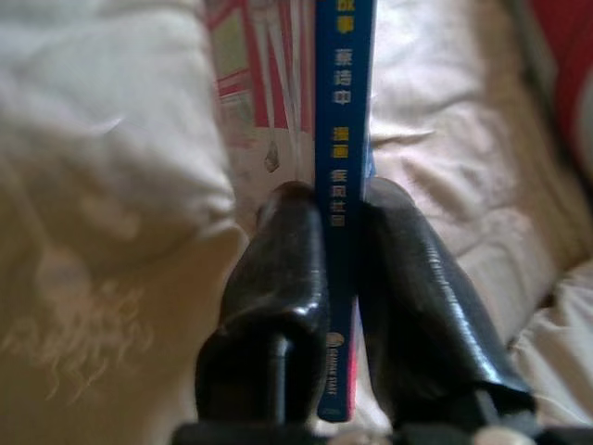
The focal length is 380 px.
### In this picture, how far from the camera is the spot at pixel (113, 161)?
7.3 in

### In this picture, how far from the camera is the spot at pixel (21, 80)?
6.7 in

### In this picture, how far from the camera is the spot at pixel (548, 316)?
15.3 in

